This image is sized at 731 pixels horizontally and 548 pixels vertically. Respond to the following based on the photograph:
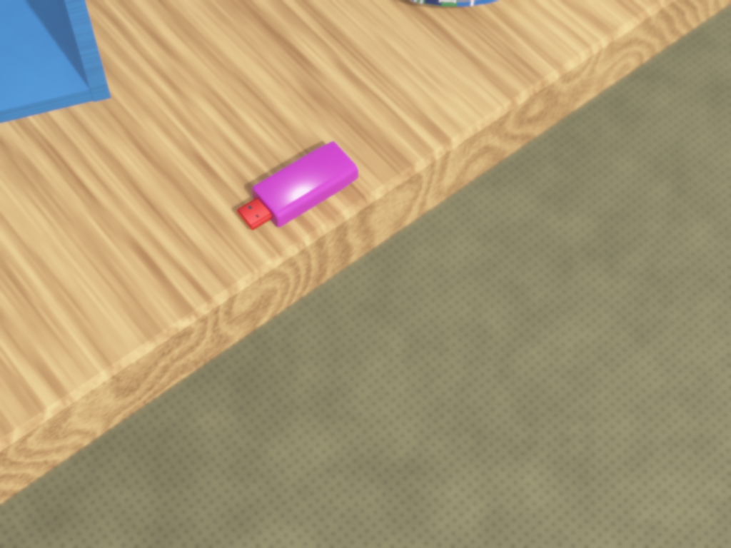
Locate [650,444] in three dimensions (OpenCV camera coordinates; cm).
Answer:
(28.0, 16.7, 117.3)

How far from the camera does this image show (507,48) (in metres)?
0.376

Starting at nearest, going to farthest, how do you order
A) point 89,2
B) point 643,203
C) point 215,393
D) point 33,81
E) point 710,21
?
point 33,81
point 89,2
point 215,393
point 643,203
point 710,21

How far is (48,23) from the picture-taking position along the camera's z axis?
37.2 cm

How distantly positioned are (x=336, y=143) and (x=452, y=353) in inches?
34.96

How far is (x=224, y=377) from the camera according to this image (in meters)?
1.205

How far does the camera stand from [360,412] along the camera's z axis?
1187mm

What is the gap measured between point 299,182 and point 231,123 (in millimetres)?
35

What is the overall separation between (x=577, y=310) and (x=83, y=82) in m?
0.945

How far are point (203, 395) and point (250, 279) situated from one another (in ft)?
2.886

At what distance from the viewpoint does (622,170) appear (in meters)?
1.343

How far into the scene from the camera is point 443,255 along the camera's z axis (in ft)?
4.207

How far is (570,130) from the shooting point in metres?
1.371

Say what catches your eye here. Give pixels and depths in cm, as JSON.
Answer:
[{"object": "plug", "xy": [299, 187], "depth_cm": 33.9}]

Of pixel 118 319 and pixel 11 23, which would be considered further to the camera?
pixel 11 23

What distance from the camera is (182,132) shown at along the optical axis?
358mm

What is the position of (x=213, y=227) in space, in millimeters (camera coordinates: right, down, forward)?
(-43, -13, 340)

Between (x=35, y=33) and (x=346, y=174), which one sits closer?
(x=346, y=174)
